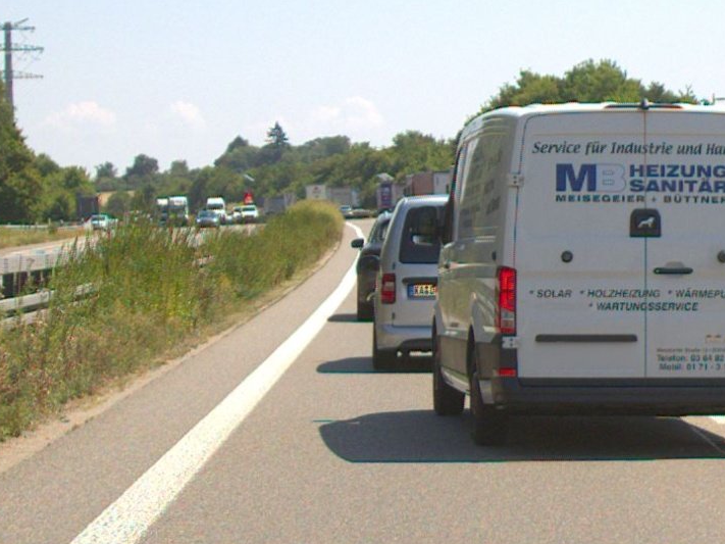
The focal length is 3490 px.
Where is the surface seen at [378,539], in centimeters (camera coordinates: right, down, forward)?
(8, 130, 1710)

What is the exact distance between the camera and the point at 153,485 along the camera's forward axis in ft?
66.1

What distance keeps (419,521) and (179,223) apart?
27.8 meters

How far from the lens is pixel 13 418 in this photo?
24.2m

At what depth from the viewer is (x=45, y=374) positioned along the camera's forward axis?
26.3 meters

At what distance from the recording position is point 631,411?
21419 mm

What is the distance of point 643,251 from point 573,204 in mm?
517

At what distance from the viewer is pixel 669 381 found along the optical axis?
21456 millimetres

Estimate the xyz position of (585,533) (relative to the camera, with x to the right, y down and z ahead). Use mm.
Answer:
(1100, 1278, 17178)

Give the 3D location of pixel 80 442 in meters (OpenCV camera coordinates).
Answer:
(-1.99, 1.19, 24.72)

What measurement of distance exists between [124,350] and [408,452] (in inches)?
414

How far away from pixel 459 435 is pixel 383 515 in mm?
6709

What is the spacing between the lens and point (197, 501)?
19.2 metres

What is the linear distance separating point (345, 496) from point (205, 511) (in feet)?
3.49

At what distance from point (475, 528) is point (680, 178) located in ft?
14.9

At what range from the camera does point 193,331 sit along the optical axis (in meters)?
40.1

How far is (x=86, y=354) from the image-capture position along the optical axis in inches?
1222

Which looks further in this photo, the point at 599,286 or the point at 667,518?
the point at 599,286

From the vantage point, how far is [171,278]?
42.6m
